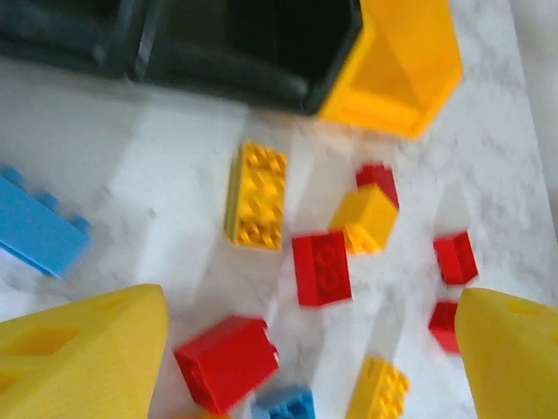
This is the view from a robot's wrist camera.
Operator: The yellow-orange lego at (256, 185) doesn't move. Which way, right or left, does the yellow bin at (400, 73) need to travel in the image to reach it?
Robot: Left
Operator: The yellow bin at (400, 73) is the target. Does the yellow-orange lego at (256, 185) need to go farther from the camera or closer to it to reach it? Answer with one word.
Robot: Farther
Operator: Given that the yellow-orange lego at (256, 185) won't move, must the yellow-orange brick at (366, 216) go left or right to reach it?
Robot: Left
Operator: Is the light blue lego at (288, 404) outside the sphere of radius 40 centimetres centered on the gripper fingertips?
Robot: No
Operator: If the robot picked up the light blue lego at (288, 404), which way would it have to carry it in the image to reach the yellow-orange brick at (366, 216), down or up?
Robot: Up
